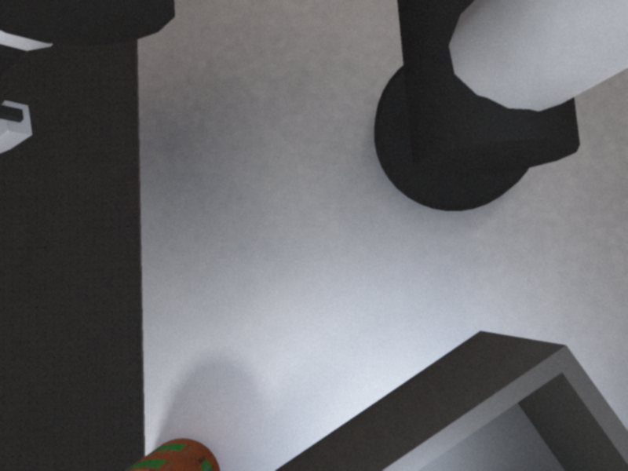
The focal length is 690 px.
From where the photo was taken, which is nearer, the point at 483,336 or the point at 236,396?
the point at 483,336

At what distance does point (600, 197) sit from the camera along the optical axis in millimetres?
542

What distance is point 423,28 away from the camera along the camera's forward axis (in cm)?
38.9

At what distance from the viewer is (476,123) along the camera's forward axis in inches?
14.41

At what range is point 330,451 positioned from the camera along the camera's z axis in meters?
0.455

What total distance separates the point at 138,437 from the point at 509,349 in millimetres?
934

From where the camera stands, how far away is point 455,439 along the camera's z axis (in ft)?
1.040

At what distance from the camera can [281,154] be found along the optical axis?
56.1 cm

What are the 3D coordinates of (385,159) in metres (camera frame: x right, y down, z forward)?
(0.054, -0.057, 0.522)

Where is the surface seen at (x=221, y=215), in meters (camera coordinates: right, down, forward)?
(-0.074, -0.016, 0.559)

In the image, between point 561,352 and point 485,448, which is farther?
point 485,448

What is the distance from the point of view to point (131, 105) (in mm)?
1247

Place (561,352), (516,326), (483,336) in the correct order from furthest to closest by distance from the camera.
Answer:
(516,326)
(483,336)
(561,352)

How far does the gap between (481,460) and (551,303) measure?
0.431ft

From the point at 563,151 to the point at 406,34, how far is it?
114 mm

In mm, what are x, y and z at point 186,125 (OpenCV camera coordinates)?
(-105, -91, 568)

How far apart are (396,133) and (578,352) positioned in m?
0.218

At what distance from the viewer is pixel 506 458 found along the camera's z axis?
523 mm

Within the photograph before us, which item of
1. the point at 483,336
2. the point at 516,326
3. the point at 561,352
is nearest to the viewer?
the point at 561,352

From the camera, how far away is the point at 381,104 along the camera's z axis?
52.6 centimetres

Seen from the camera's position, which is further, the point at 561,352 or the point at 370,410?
the point at 370,410

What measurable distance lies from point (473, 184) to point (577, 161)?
97 millimetres

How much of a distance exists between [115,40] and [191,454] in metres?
0.292
